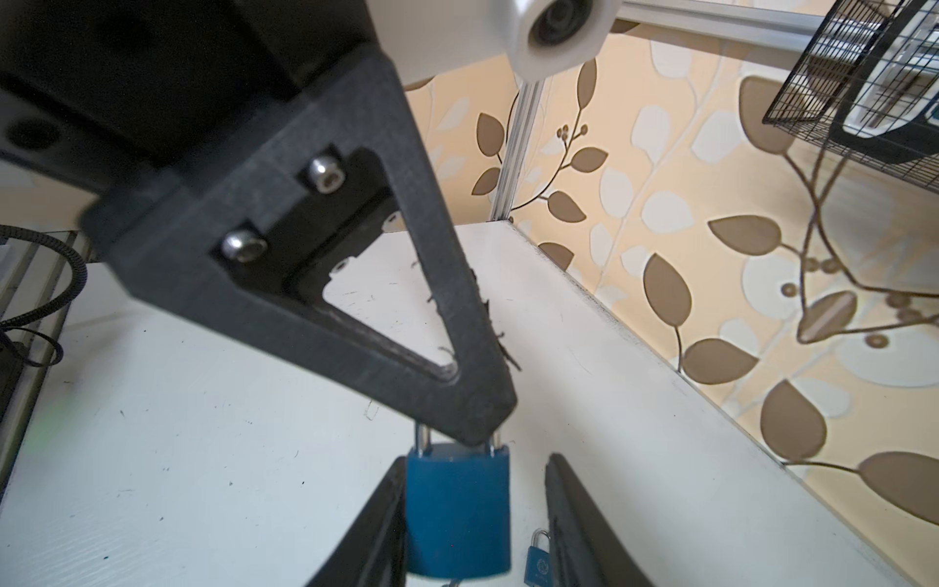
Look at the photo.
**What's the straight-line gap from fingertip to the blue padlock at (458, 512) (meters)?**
The blue padlock at (458, 512) is 0.022 meters away.

